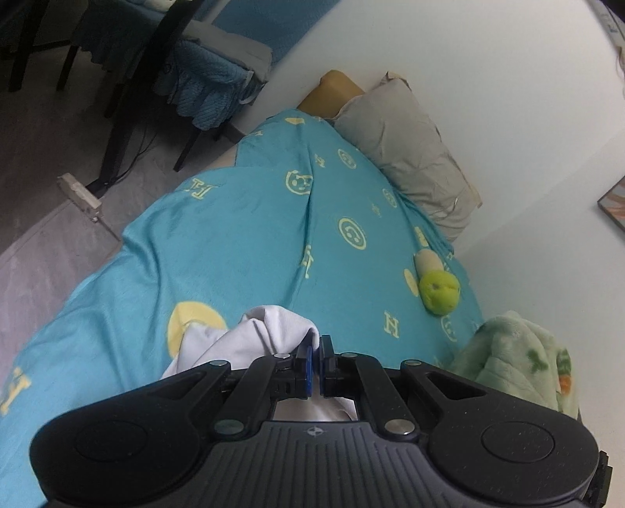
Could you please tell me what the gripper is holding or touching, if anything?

The gripper appears to be holding a piece of white cloth.

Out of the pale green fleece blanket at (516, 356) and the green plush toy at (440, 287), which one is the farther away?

the green plush toy

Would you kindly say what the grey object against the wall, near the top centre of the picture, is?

It is a grey pillow.

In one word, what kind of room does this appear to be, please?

Bedroom

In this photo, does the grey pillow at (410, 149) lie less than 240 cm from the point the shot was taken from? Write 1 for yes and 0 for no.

1

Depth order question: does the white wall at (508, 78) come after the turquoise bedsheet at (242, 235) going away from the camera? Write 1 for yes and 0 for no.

1

